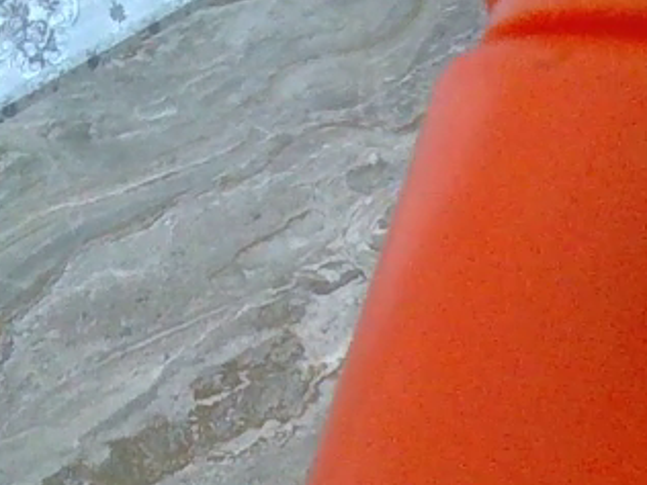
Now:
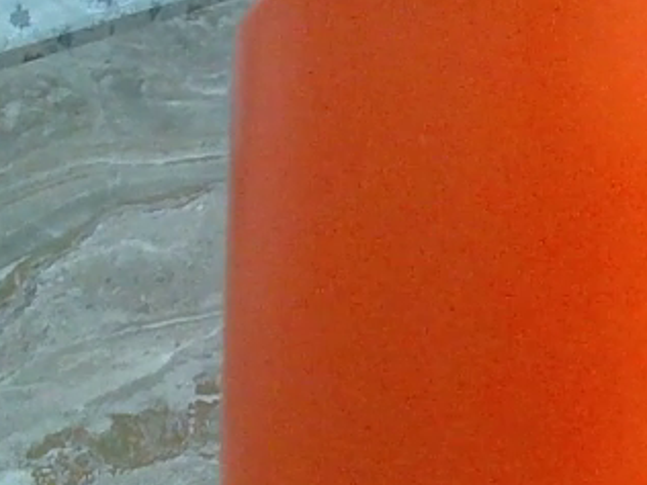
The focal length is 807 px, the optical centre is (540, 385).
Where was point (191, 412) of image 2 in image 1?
[192, 419]
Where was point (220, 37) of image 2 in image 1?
[161, 65]
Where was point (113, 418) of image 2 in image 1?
[111, 445]
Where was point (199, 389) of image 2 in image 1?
[197, 395]
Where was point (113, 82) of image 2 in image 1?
[61, 133]
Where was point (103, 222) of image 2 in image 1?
[71, 261]
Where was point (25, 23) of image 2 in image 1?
out of view
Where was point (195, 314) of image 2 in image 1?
[180, 323]
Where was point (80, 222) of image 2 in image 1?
[48, 267]
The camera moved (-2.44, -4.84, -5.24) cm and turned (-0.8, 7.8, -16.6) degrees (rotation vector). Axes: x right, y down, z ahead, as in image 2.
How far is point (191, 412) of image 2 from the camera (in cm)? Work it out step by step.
In image 1: (192, 419)
Lens distortion: small
Without the rotation = (192, 419) rotated by (0.8, -7.8, 16.6) degrees = (61, 285)
Shift in x = 61 - 191 = -130 px
Pixels from centre = 61 - 540 = -479 px
Depth = (focal length * move right - pixels from centre * move ahead) / shift = (807 * (-2.44) - (-479) * (-5.24)) / (-130) = (-1969.08 - 2509.96) / (-130) = -4479.04 / (-130) = 34.5 cm
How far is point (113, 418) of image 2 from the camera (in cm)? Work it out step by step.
In image 1: (111, 445)
Lens distortion: small
Without the rotation = (111, 445) rotated by (0.8, -7.8, 16.6) degrees = (-38, 286)
Shift in x = -38 - 113 = -151 px
Pixels from centre = -38 - 540 = -578 px
Depth = (focal length * move right - pixels from centre * move ahead) / shift = (807 * (-2.44) - (-578) * (-5.24)) / (-151) = (-1969.08 - 3028.72) / (-151) = -4997.8 / (-151) = 33.1 cm
